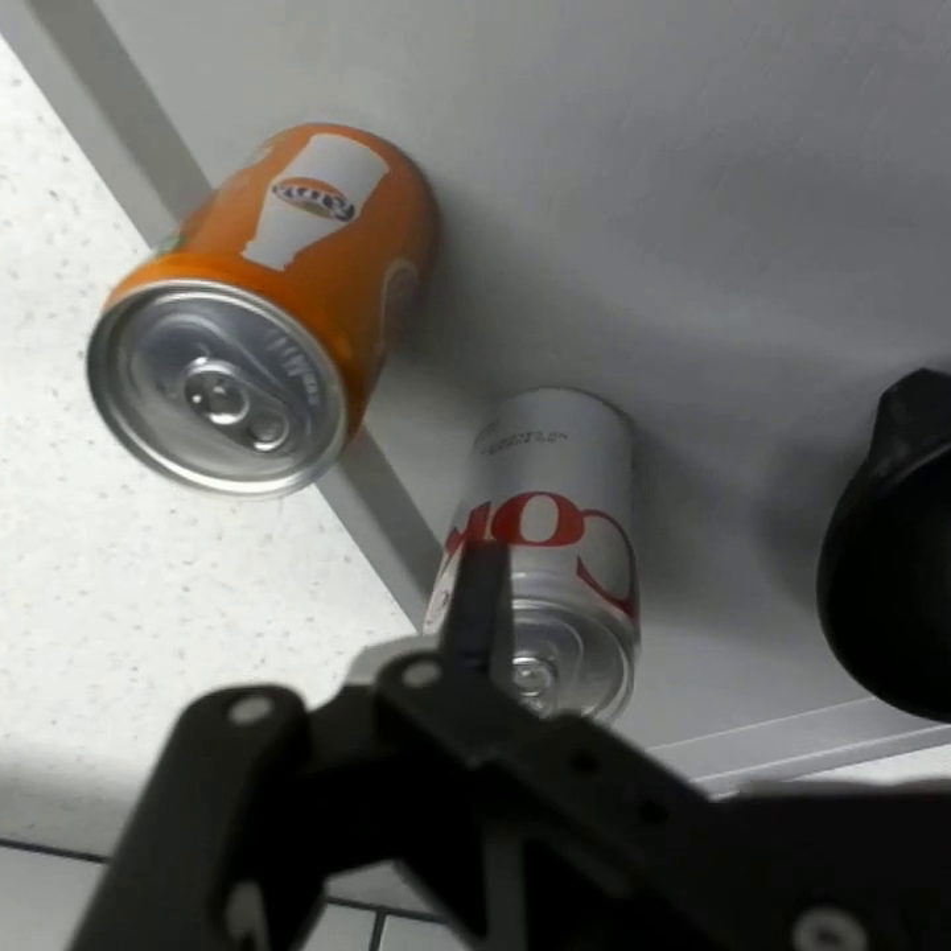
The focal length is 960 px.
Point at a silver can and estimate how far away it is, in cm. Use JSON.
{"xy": [548, 484], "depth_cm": 26.9}
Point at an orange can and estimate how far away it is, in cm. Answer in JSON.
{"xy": [248, 321], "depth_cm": 19.3}
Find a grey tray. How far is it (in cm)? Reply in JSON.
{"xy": [789, 200], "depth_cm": 27.9}
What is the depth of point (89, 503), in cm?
35.6
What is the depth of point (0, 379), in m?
0.327
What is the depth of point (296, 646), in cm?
39.6
